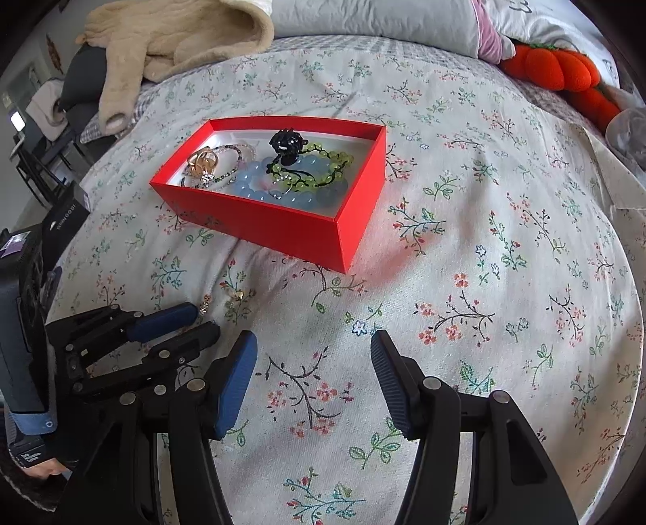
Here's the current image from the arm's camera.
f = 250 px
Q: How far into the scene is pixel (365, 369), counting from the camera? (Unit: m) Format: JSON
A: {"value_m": 0.134}
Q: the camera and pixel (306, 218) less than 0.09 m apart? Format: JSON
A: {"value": false}
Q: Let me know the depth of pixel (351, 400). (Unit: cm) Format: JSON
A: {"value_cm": 12.6}
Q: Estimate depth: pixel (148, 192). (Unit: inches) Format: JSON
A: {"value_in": 9.7}
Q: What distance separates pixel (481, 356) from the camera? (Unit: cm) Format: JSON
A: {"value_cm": 12.5}
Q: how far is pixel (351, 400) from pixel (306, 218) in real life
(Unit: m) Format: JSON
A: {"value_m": 0.102}
